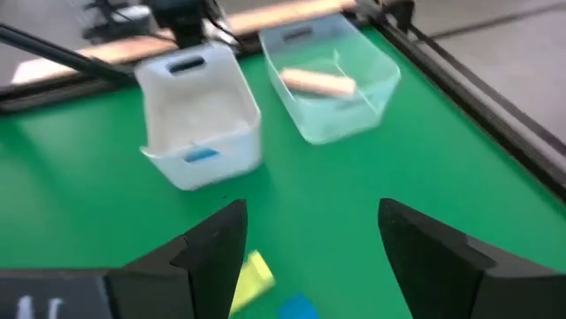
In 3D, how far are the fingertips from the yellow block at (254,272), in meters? 0.194 m
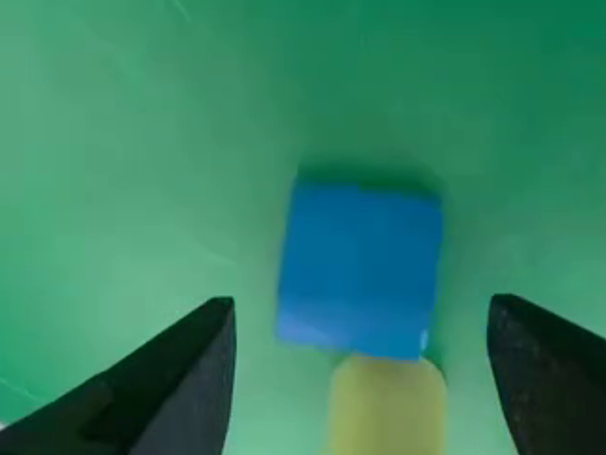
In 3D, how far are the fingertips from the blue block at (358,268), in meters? 0.013 m
